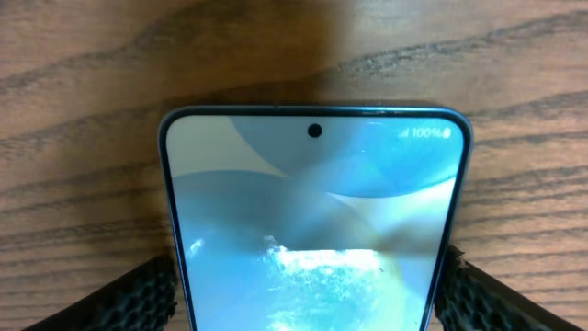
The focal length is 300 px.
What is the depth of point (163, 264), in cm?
8.7
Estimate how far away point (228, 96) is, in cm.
7.7
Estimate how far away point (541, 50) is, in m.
0.07
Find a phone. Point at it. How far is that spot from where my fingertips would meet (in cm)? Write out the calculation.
Where the fingertips would meet: at (291, 272), depth ≈ 9.5 cm
Phone: at (313, 188), depth ≈ 7.8 cm
Ahead = object depth − fingertip depth = 7.8 − 9.5 = -1.7 cm
Right of the fingertips ≈ 0.6 cm
Down from the fingertips ≈ -2.8 cm
Total distance = √(ahead² + right² + down²) = √((-1.7)² + 0.6² + (-2.8)²) = 3.3 cm
